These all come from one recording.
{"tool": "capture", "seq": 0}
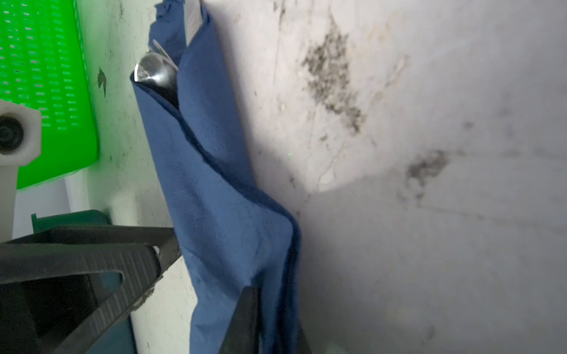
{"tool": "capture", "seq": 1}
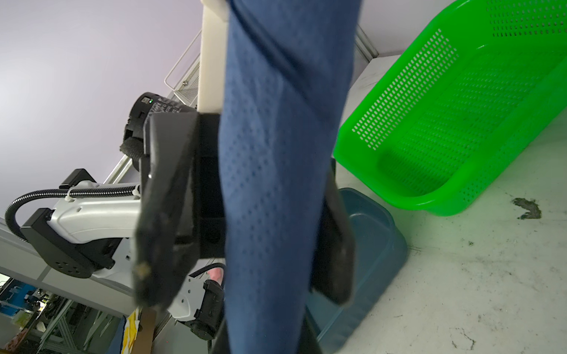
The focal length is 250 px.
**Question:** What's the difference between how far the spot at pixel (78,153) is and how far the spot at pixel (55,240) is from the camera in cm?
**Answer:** ~31.5 cm

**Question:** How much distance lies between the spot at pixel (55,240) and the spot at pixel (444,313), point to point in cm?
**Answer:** ~49.4 cm

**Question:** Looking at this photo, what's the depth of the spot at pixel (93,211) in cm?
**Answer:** ~28.3 cm

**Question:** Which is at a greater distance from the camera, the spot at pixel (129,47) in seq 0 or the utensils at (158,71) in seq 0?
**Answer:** the spot at pixel (129,47) in seq 0

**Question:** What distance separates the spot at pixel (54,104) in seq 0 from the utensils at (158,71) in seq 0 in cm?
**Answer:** ~21.5 cm

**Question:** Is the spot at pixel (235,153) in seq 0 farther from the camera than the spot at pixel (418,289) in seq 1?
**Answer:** no

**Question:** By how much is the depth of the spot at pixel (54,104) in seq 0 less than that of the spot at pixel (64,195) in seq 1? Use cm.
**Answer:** 8.7 cm

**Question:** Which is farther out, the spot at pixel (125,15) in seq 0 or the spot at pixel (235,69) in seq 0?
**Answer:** the spot at pixel (125,15) in seq 0

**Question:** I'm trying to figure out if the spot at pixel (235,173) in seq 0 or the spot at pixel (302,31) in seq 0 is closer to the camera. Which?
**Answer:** the spot at pixel (302,31) in seq 0

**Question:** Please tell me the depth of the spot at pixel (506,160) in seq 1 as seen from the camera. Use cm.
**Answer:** ~35.4 cm

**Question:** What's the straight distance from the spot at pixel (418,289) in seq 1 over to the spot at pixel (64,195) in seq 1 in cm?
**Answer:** ~49.8 cm

